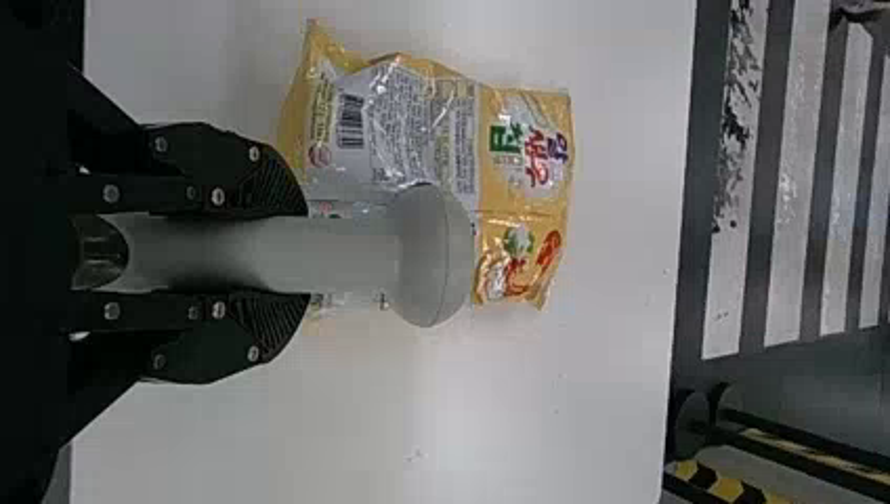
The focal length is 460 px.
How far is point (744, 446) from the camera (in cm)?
190.5
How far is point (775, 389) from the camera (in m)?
2.79
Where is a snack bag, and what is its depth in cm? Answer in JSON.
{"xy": [393, 124], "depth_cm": 27.6}
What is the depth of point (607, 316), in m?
0.50
